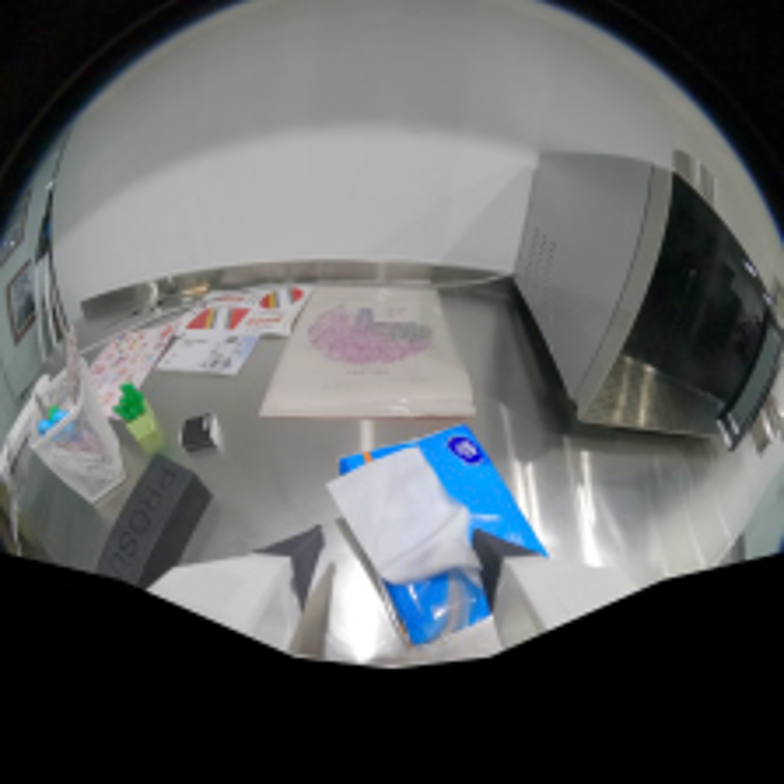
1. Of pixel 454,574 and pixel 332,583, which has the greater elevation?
pixel 454,574
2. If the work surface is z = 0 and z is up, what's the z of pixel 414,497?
5.5 cm
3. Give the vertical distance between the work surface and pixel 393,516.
5.6 cm
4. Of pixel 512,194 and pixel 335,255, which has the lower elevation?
pixel 335,255
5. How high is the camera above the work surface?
22.6 cm
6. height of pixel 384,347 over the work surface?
0.0 cm
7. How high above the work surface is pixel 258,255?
5.2 cm
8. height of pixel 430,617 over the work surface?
5.9 cm
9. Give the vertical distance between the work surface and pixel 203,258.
6.1 cm
